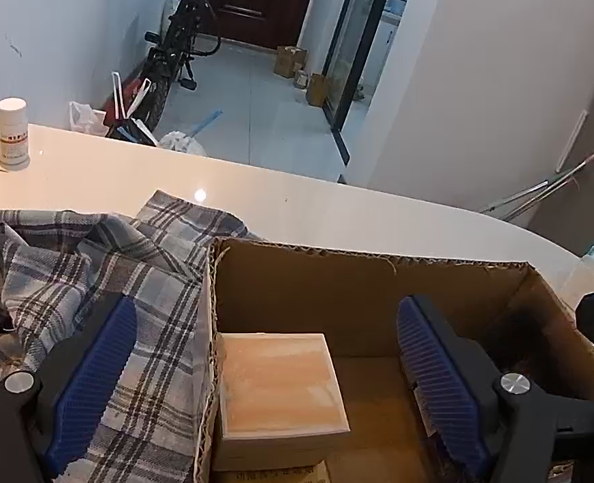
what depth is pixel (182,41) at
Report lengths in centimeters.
about 200.3cm
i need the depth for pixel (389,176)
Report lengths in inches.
about 66.7in
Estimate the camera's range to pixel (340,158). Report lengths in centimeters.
about 235.0cm
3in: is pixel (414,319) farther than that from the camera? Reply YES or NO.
YES
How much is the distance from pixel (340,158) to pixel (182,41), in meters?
about 1.101m
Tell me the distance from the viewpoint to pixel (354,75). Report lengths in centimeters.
about 246.9cm
